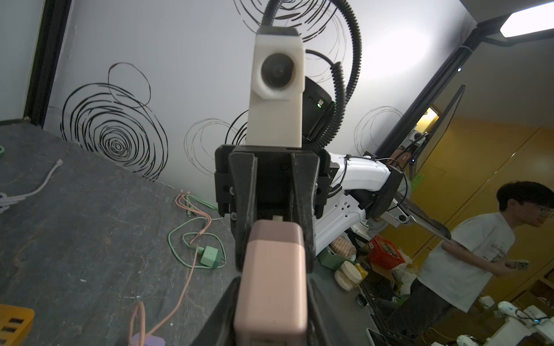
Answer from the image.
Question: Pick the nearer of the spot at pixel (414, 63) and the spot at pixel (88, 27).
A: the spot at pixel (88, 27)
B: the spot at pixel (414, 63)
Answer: A: the spot at pixel (88, 27)

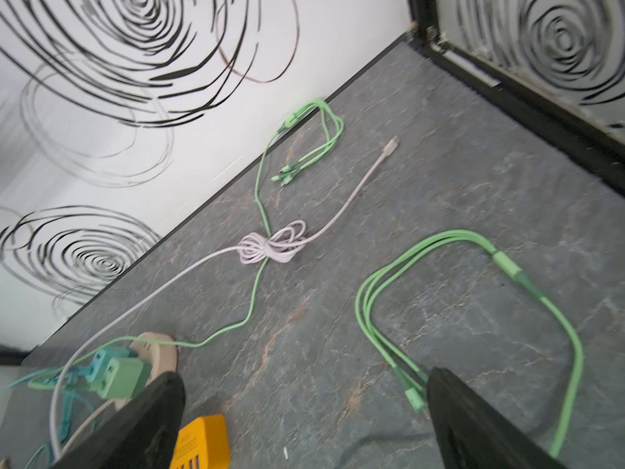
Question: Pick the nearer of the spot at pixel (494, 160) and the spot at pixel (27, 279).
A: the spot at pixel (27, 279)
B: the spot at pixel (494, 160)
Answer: B: the spot at pixel (494, 160)

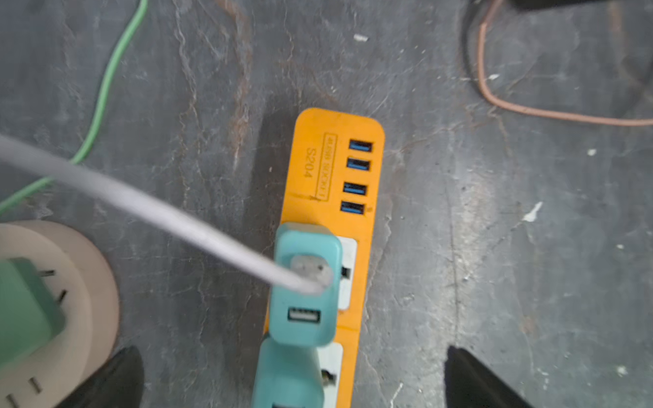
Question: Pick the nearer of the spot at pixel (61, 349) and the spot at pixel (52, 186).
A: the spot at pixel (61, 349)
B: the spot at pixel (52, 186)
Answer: A: the spot at pixel (61, 349)

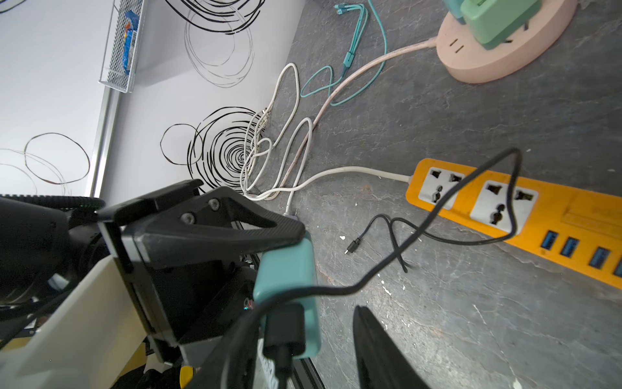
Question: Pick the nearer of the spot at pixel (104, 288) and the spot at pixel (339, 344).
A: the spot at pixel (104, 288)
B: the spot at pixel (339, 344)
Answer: A: the spot at pixel (104, 288)

